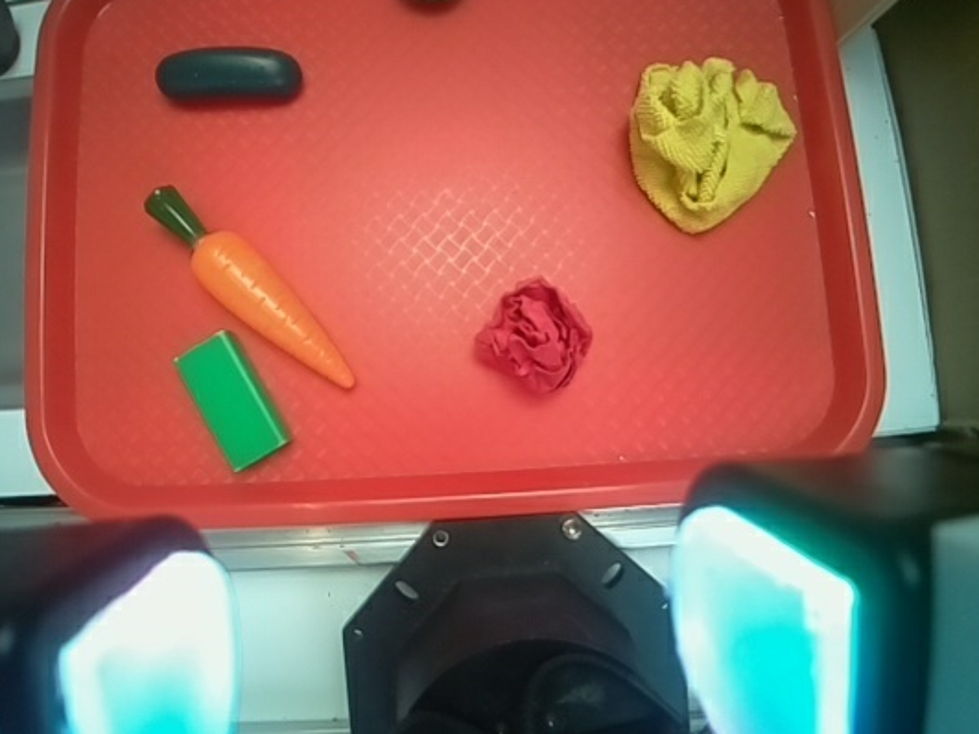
**Whats the length of the plastic pickle
No need to be exact. Tell me briefly.**
It's about 7 centimeters long.

**Depth reading at the plastic pickle? No need to be exact. Tell me briefly.**
The camera is 28 centimeters from the plastic pickle.

**how far away is the red tray from the camera in this shot
No need to be exact. Tell me briefly.**
Roughly 30 centimeters from the viewpoint.

